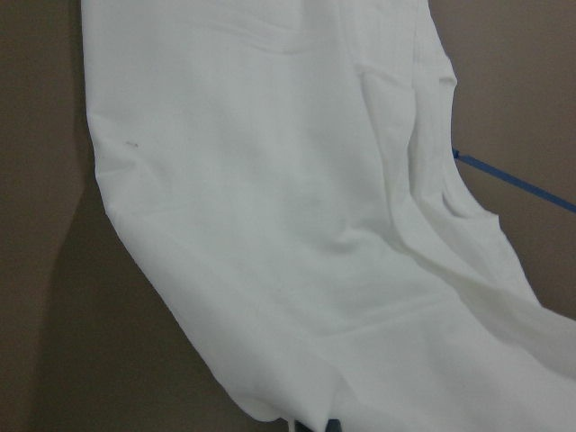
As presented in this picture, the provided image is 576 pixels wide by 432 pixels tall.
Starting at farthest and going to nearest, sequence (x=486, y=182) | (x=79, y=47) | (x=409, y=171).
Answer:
1. (x=486, y=182)
2. (x=409, y=171)
3. (x=79, y=47)

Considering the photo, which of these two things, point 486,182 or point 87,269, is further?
point 486,182

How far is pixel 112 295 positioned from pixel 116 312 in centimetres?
1.1

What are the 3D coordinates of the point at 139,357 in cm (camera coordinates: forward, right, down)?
(27.3, -9.7, 9.1)

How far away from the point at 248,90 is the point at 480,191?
0.889 ft

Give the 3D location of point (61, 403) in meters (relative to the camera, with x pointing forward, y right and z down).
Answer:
(0.252, -0.137, 0.112)

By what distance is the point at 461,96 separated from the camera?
45.2 centimetres

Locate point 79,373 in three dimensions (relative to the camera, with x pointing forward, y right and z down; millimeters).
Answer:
(258, -129, 96)

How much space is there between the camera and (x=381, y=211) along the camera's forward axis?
1.126ft

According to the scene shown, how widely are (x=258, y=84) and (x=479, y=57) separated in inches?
11.66

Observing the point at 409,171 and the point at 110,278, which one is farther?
the point at 409,171

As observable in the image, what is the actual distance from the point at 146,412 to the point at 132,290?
7.9 cm

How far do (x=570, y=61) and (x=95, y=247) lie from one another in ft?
2.064

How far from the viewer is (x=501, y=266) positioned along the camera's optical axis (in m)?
0.410

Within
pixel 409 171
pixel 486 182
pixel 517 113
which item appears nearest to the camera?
pixel 409 171

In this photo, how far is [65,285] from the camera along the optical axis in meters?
0.261

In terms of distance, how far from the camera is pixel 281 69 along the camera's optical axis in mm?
334

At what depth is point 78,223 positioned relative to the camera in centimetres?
26.9

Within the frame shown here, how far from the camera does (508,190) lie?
18.19 inches

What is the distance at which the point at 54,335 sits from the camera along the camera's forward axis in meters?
0.255

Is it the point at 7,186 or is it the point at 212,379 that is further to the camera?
the point at 212,379

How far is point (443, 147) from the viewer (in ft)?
1.365

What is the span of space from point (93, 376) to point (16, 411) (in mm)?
43
